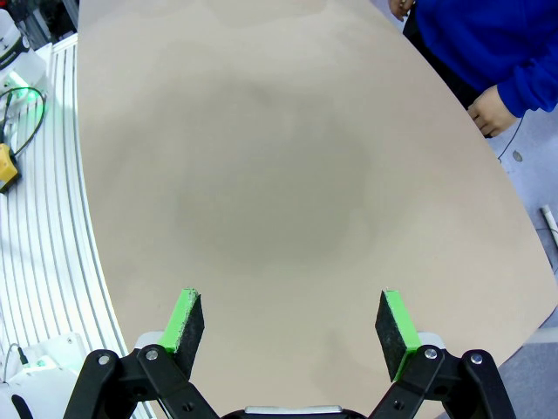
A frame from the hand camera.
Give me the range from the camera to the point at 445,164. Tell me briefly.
Somewhere near 41.4 cm.

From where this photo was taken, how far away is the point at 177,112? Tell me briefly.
Roughly 42.2 cm from the viewpoint.

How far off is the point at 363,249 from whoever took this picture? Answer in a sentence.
It's about 36.9 cm away.

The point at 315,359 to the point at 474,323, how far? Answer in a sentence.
It's about 21.8 cm.

